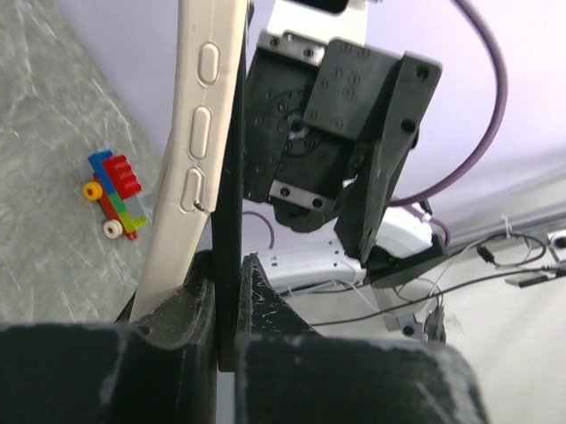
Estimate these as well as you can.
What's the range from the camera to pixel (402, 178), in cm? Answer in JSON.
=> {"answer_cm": 81.5}
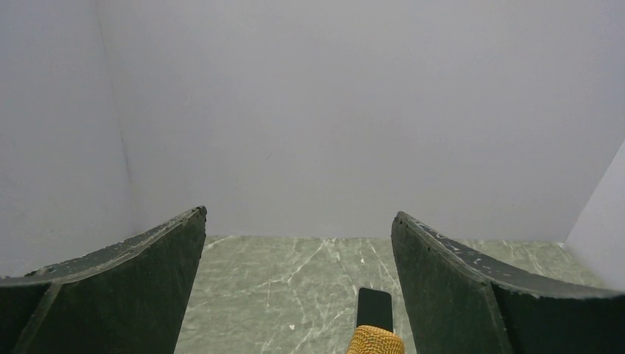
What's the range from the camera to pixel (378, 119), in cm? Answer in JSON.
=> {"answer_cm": 71.1}
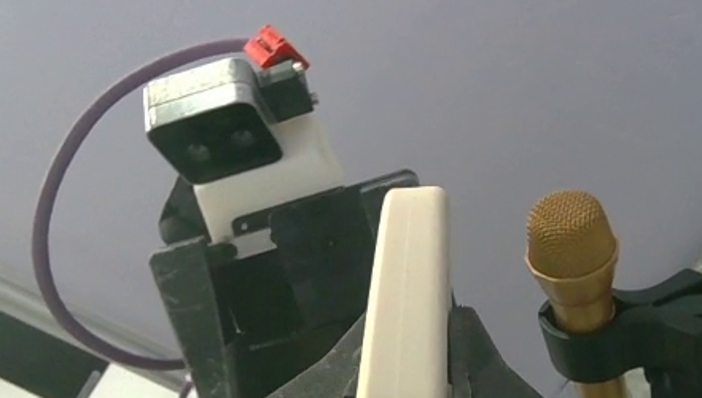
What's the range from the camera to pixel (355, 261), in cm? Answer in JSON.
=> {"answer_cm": 27.1}
